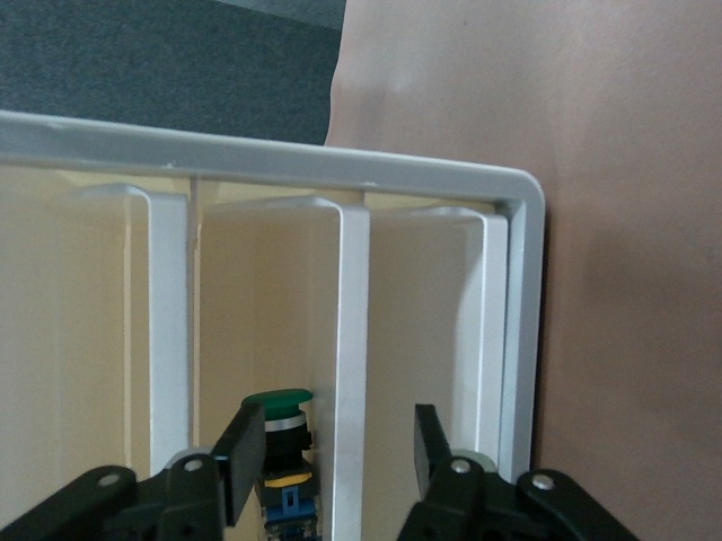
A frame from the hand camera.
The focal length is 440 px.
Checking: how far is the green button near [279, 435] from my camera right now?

The camera is 229 mm from the green button near [279, 435].

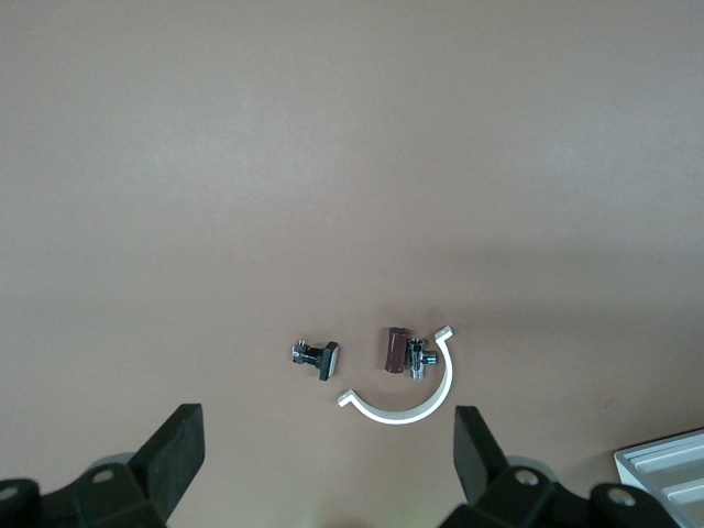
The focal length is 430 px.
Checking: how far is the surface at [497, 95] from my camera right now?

The camera is 570 mm from the surface at [497, 95].

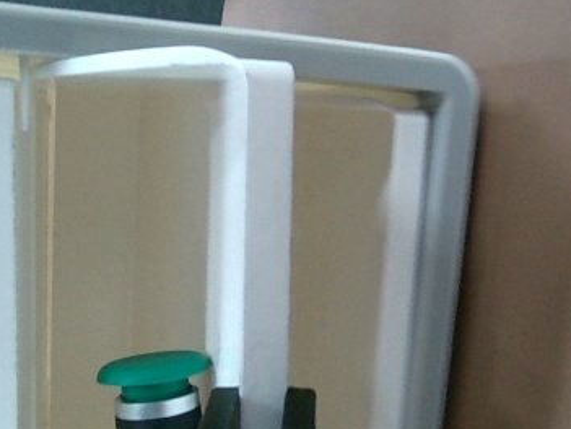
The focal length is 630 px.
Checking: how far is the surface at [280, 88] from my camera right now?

The camera is 142 mm from the surface at [280, 88].

